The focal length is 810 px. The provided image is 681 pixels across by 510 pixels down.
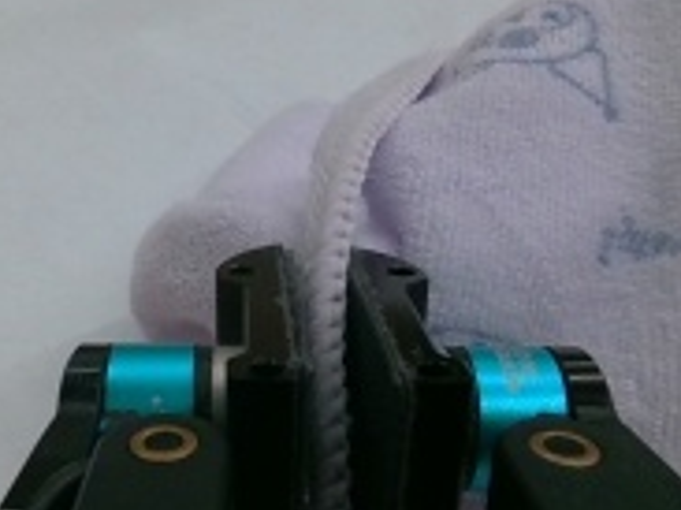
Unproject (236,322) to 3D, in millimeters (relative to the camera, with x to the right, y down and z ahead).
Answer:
(-13, 8, 96)

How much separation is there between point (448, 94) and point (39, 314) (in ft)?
0.35

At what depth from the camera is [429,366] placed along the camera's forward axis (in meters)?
0.08

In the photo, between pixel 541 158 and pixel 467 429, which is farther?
pixel 541 158

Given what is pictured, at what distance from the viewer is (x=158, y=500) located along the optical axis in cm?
6.1

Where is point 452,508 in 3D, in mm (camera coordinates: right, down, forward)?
(11, 25, 80)

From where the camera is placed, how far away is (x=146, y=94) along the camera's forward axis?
248mm

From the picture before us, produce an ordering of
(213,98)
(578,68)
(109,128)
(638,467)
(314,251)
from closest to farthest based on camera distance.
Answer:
1. (638,467)
2. (314,251)
3. (578,68)
4. (109,128)
5. (213,98)

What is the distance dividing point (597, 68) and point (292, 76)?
0.512 ft

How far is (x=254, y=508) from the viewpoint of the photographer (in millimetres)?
79

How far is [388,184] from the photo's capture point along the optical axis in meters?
0.12

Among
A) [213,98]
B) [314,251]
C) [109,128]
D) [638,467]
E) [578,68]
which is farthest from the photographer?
[213,98]

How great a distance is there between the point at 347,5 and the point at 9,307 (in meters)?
0.19

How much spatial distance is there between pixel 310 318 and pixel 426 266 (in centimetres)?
2.3

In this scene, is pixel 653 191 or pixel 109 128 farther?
pixel 109 128

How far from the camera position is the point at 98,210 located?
0.682 ft

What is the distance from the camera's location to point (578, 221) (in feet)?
0.38

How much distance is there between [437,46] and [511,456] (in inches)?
9.89

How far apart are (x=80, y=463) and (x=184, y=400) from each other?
1.3 centimetres

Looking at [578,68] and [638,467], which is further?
[578,68]

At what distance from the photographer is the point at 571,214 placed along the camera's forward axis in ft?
0.38

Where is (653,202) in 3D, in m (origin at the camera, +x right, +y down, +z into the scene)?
(0.042, -0.007, 0.118)

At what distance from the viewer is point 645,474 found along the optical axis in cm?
7.0
